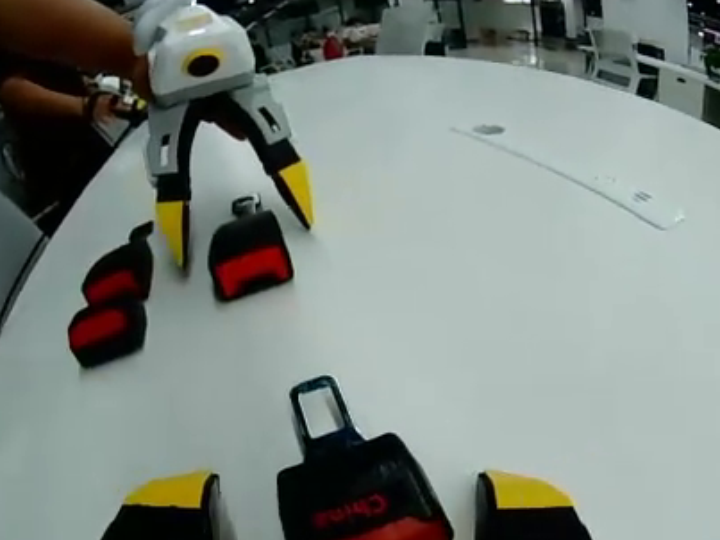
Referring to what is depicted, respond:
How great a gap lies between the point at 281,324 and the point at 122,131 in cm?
128.6

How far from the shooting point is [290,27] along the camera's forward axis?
564.0cm

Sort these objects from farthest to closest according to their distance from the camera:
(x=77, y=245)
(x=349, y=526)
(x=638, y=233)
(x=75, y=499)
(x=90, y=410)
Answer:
1. (x=77, y=245)
2. (x=638, y=233)
3. (x=90, y=410)
4. (x=75, y=499)
5. (x=349, y=526)

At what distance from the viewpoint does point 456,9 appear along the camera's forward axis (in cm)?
539.4

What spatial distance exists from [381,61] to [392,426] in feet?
4.532

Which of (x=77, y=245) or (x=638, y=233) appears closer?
(x=638, y=233)

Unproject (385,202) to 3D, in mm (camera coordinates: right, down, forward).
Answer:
(21, -55, 306)

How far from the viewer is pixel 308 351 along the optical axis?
18.6 centimetres

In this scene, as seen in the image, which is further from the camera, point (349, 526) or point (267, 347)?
point (267, 347)

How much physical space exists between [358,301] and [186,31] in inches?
8.37

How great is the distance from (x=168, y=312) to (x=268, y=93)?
18.0 cm

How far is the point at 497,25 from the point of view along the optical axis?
5.240 metres

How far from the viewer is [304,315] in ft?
0.683

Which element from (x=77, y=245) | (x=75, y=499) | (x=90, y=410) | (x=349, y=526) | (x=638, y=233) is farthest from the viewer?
(x=77, y=245)

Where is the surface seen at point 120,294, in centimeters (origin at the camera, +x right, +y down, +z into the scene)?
(-16.9, 1.3, 22.9)

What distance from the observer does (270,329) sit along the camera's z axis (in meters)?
0.202

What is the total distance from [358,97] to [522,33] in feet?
20.956

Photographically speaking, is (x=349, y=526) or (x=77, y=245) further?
(x=77, y=245)

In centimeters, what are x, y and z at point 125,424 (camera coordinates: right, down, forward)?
(-12.2, 7.9, 15.7)

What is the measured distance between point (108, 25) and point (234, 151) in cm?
30.9

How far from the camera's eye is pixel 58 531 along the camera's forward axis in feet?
0.334

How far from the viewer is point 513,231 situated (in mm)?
247

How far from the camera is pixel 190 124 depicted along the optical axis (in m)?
0.258
